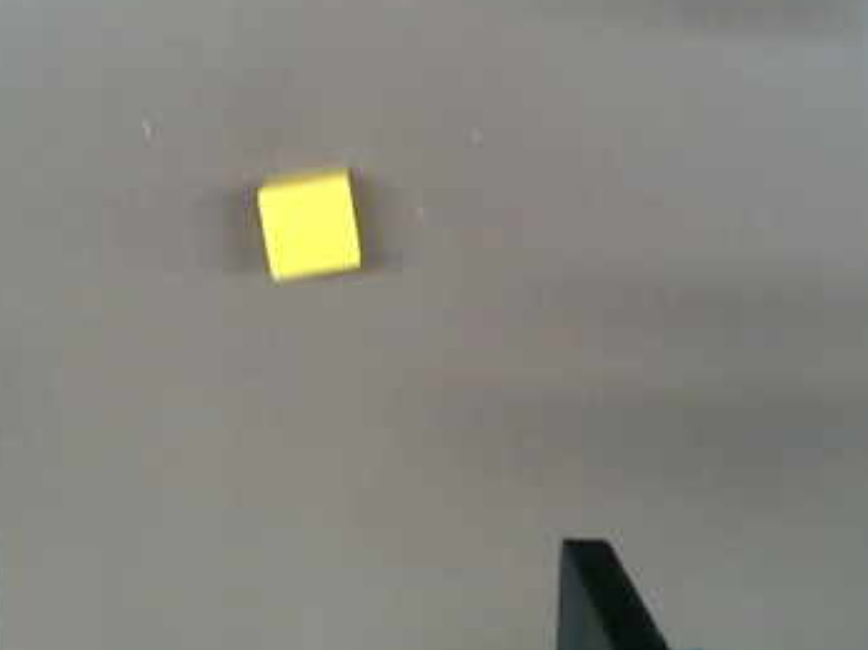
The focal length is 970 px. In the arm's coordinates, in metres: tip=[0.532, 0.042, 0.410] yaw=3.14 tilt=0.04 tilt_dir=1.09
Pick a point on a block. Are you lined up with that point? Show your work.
Block: at (306, 226)
Going straight down, the gripper lands at: (333, 222)
Gap right in the image ≈ -0.015 m
Gap up in the image ≈ -0.002 m
Image right, in the arm's axes = (cos(yaw), sin(yaw)) = (cos(3.14), sin(3.14)) = (-1.000, 0.002)
Image up, in the arm's axes = (-sin(yaw), cos(yaw)) = (-0.002, -1.000)
Move = gap right × image right + gap up × image up = -0.015 × (-1.000, 0.002) + (-0.002) × (-0.002, -1.000) = (0.015, 0.002) m
New position = tip + move = (0.532, 0.042) + (0.015, 0.002) = (0.547, 0.044) m
Length of the move = √(0.015² + 0.002²) = 0.015 m
Lined up (within 0.02 m)? 0.015 < 0.02, so yes
